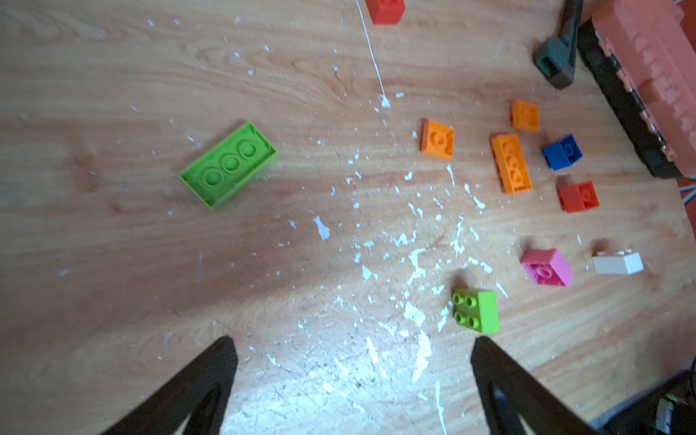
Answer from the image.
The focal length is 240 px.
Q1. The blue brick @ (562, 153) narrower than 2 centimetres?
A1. nope

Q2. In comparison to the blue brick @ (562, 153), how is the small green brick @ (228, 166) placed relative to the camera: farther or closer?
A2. closer

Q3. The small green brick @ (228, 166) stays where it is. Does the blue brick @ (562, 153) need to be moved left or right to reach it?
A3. left

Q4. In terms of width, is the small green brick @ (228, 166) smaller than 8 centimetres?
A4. yep

